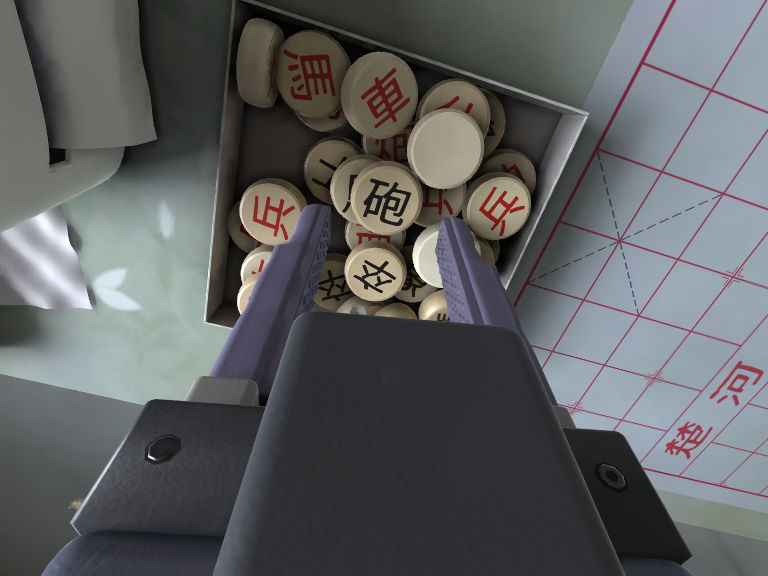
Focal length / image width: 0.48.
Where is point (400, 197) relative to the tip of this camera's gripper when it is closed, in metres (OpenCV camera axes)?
(0.009, -0.024, 0.043)

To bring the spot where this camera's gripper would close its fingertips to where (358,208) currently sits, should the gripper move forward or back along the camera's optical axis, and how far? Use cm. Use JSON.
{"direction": "forward", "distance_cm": 4.6}

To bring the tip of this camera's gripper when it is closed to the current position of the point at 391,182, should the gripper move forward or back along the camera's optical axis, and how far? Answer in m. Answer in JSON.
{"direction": "forward", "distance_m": 0.040}

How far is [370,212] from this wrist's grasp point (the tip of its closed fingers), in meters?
0.050

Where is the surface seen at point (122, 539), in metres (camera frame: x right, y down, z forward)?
(-0.031, 0.030, 0.046)

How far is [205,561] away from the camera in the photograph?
0.044 m

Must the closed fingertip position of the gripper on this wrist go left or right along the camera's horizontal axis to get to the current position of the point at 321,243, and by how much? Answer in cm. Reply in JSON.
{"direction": "left", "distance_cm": 2.3}

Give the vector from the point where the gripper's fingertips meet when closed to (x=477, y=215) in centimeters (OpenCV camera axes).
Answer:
(5.6, -1.8, 6.3)

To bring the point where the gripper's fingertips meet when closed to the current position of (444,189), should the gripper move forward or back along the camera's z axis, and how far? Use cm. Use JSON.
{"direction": "forward", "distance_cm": 5.6}

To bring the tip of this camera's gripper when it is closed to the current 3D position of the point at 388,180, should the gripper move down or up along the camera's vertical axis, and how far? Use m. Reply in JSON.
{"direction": "up", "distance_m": 0.032}

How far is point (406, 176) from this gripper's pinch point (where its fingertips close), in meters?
0.053

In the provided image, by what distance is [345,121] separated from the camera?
8.66 inches

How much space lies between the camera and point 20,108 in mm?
149

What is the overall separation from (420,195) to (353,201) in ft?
0.121

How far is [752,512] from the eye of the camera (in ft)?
1.330

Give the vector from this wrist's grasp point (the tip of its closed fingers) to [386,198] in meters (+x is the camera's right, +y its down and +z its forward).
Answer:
(0.001, -0.023, 0.044)

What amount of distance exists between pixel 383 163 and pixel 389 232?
0.124 ft

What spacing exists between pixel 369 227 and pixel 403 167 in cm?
3.8

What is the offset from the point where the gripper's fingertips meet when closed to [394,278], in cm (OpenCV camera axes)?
(0.6, 2.0, 8.1)

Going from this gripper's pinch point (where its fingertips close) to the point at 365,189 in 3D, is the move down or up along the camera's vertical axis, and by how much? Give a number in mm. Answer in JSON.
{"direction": "up", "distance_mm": 28}
